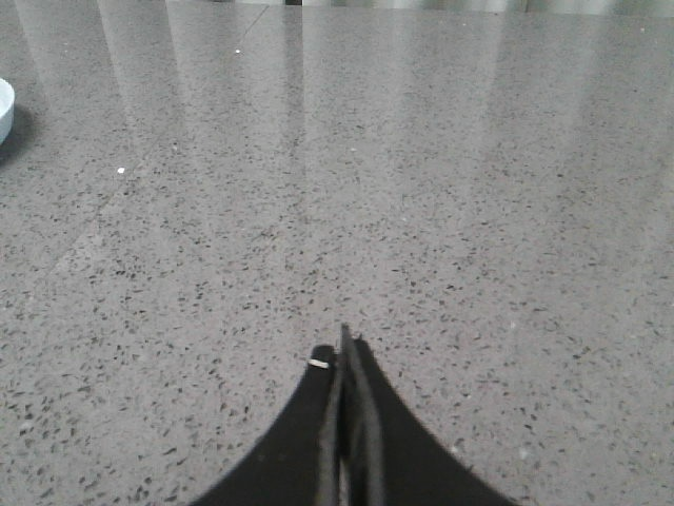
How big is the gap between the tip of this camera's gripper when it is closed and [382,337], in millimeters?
72

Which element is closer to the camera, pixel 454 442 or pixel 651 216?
pixel 454 442

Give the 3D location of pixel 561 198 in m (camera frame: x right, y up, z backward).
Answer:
(0.117, 0.022, -0.268)

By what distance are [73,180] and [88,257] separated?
74 millimetres

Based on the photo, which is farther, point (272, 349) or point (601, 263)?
point (601, 263)

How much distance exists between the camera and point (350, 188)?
0.27m

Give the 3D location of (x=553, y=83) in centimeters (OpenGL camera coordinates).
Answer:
(17.4, 12.4, -41.4)

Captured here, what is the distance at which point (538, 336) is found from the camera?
7.43 inches

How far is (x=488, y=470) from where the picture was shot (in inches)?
5.77

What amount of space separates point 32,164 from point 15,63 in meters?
0.20

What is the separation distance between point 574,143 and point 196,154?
230mm

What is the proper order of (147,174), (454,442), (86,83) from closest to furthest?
(454,442) < (147,174) < (86,83)

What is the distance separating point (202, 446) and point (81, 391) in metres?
0.05

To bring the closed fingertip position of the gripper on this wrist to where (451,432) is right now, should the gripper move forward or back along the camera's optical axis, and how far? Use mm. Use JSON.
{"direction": "forward", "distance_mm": 40}

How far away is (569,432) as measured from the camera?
157 millimetres

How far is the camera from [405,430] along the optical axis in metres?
0.08

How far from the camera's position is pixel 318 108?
36.7 centimetres

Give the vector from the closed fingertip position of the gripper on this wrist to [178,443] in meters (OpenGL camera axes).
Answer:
(-0.048, -0.027, -0.036)

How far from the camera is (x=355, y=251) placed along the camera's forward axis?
0.753ft

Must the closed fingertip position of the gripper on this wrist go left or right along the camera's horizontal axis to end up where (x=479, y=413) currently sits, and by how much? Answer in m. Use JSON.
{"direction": "right", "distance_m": 0.042}

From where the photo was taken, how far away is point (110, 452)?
0.15 m

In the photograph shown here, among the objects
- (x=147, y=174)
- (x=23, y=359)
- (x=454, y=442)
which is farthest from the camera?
(x=147, y=174)

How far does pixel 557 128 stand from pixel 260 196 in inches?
8.08

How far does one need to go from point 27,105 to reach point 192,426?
0.991 ft

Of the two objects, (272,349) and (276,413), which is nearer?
(276,413)

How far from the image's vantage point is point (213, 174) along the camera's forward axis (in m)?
0.28

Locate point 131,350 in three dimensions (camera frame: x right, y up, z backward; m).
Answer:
(-0.070, -0.038, -0.181)
